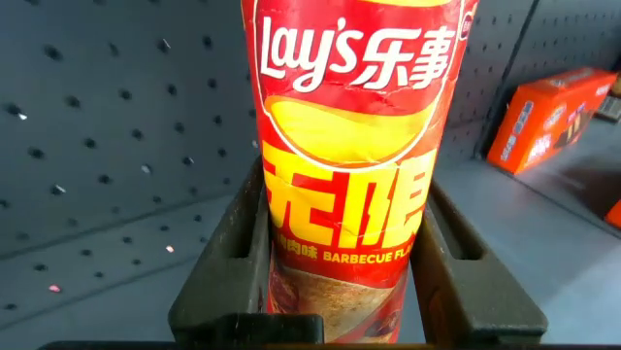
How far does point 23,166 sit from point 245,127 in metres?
0.126

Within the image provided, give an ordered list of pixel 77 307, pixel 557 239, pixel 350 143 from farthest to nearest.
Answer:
pixel 557 239
pixel 77 307
pixel 350 143

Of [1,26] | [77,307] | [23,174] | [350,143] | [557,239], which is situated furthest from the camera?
[557,239]

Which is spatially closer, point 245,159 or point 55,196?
point 55,196

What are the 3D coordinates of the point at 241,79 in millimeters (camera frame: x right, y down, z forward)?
(-45, -64, 204)

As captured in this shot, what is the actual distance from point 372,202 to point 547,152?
17.41 inches

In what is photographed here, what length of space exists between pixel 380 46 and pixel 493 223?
0.313 meters

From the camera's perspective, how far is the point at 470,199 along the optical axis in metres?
0.339

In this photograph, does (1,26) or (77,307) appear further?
(77,307)

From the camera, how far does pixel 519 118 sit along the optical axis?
1.164ft

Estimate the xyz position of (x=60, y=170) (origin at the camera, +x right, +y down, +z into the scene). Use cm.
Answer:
(-14.3, -0.4, 17.8)

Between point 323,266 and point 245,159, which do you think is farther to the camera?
point 245,159

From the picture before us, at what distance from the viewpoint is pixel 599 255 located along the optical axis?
0.287m

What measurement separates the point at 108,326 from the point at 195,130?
14.4cm

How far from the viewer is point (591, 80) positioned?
37.2cm

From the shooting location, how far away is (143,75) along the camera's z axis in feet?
0.575

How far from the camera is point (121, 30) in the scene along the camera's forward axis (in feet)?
0.527

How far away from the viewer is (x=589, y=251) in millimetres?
290

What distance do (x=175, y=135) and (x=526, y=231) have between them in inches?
12.73

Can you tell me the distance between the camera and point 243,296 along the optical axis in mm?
65

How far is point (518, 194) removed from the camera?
0.355 m

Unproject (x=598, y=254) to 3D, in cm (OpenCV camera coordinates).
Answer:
(26.2, 7.0, 28.7)

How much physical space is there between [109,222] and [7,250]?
5.3cm
